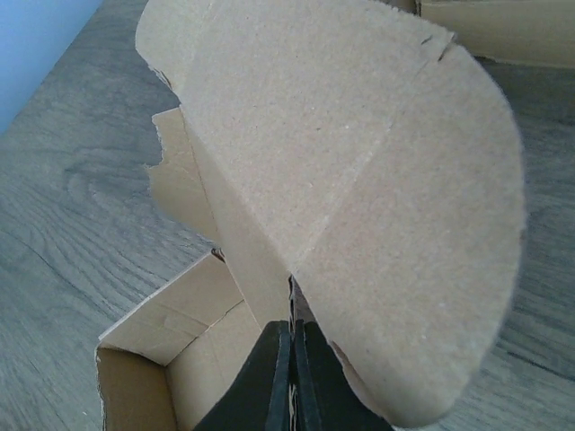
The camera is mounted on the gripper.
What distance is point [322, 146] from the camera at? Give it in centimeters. 8.3 centimeters.
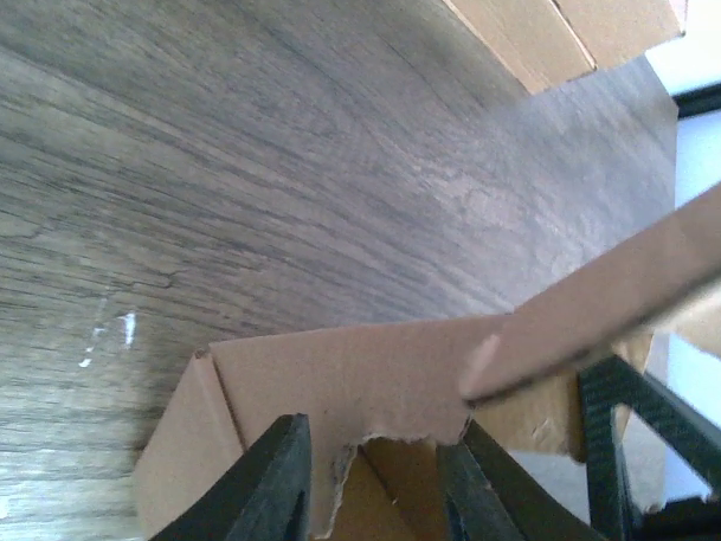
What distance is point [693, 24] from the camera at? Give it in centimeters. 54.1 centimeters.
